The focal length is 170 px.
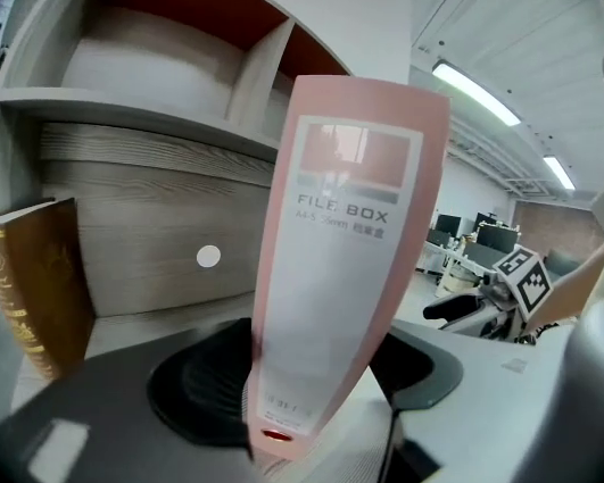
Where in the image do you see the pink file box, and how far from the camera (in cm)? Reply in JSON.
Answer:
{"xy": [339, 215], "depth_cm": 6.7}

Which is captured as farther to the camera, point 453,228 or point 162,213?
point 453,228

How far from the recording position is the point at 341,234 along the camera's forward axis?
0.07m

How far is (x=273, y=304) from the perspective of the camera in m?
0.08

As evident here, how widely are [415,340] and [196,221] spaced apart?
1.150 ft

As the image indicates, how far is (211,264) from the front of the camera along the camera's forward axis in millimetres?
342

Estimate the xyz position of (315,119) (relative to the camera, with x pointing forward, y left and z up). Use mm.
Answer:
(61, -5, 50)

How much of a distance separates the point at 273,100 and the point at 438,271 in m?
4.32

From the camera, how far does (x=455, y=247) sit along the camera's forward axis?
2.28 meters

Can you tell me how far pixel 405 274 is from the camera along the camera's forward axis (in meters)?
0.07

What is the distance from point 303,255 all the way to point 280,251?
11 millimetres

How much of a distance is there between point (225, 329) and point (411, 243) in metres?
0.10

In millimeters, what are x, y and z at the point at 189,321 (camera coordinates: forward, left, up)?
(316, 244, -173)

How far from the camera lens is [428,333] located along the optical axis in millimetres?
71

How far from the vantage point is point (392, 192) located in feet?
0.20

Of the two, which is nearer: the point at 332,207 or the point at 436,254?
the point at 332,207

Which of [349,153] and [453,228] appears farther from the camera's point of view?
[453,228]

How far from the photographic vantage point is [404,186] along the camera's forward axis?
0.06 m
